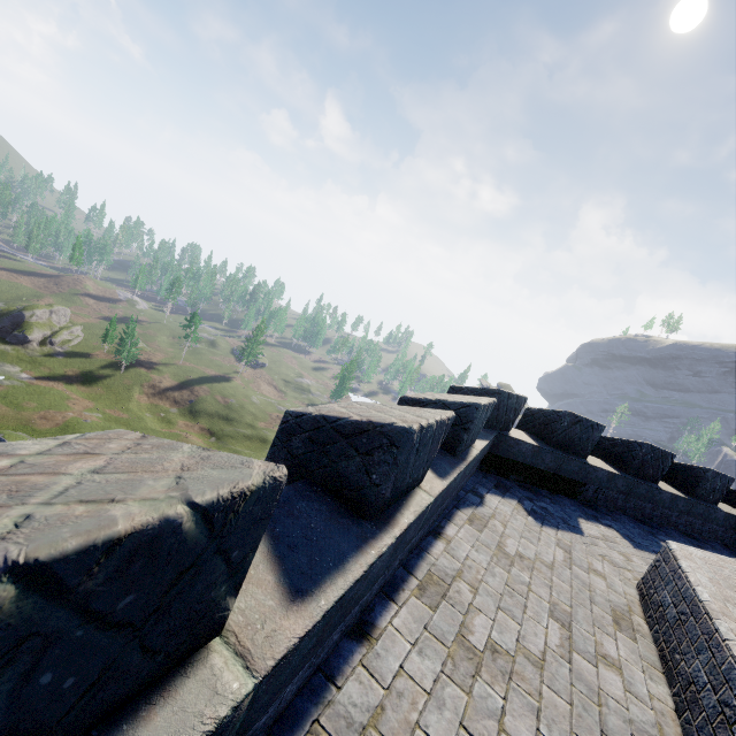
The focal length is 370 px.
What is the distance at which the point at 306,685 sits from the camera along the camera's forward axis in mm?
2723

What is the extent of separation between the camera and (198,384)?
2886 inches

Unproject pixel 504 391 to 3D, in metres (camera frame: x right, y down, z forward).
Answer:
(3.01, 0.52, 8.12)

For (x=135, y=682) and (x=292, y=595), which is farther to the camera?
(x=292, y=595)

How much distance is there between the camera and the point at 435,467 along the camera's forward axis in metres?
4.89

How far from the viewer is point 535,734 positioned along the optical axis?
10.3 feet

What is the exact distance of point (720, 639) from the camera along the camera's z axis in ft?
13.1

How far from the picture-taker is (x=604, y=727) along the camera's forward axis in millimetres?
3486

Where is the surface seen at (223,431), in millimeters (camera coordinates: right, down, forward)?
(-25223, 11154, 64312)

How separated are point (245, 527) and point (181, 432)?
62.8m

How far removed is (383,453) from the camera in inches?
120

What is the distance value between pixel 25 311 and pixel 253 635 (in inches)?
3253

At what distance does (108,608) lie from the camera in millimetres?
1082

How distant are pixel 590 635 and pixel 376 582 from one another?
135 inches

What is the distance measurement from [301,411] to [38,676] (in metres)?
2.55

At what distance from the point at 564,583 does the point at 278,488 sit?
5.93 m

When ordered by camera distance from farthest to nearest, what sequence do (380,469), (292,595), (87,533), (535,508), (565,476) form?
1. (565,476)
2. (535,508)
3. (380,469)
4. (292,595)
5. (87,533)

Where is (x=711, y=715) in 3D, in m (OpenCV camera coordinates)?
(3.36, 3.41, 3.61)

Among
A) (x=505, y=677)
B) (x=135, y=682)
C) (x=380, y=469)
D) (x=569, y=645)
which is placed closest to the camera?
(x=135, y=682)

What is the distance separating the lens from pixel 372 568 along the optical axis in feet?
8.91

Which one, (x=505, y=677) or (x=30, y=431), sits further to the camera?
(x=30, y=431)

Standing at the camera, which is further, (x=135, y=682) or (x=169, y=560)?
(x=135, y=682)

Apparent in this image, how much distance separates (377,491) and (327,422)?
2.43 feet
